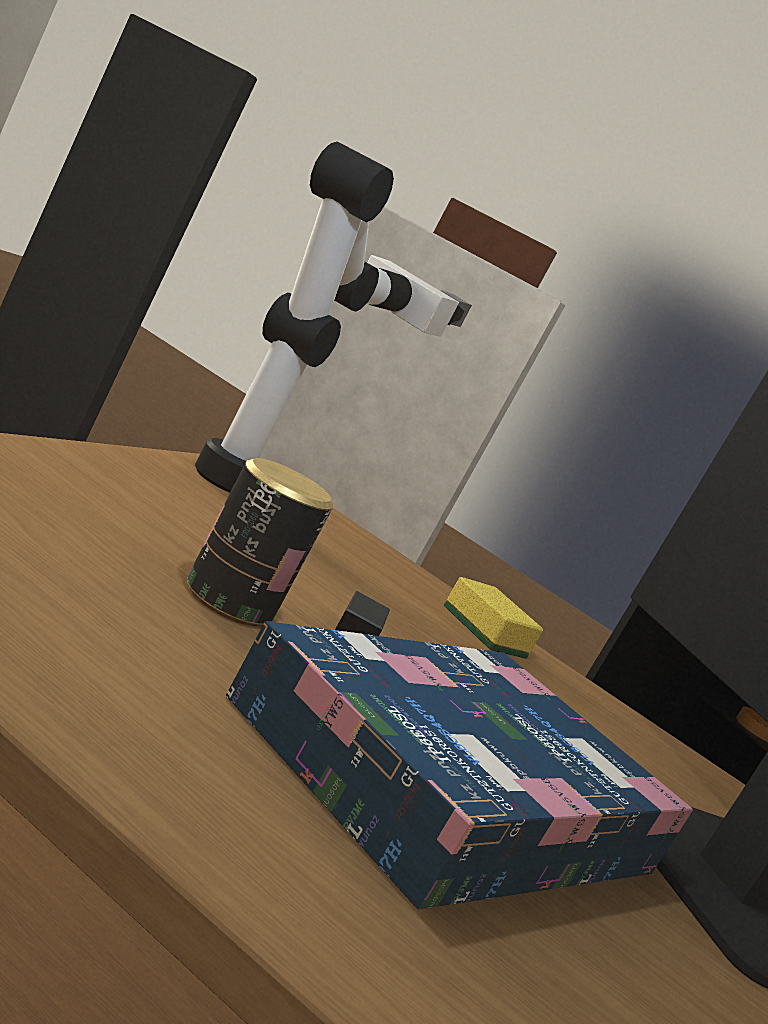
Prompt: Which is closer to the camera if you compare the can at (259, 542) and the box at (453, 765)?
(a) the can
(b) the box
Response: (b)

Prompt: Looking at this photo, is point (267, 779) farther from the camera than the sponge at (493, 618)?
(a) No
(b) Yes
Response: (a)

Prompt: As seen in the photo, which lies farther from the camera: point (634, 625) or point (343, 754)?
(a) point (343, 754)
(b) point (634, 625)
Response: (b)

